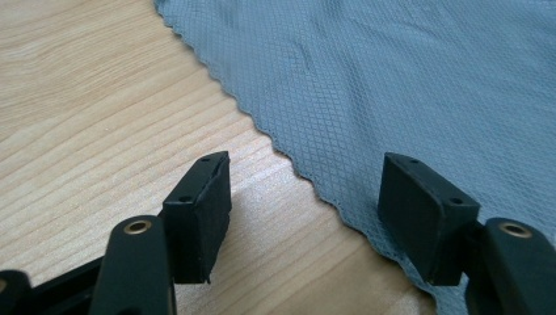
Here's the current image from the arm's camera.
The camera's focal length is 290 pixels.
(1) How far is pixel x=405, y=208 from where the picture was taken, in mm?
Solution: 78 millimetres.
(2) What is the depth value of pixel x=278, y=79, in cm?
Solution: 14.2 centimetres.
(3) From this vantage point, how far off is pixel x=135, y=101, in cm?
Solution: 13.5 centimetres.
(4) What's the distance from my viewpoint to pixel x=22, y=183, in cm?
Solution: 11.3 centimetres.
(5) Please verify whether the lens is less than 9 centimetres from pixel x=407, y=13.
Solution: No.
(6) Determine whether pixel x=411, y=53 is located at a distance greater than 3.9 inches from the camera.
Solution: Yes.
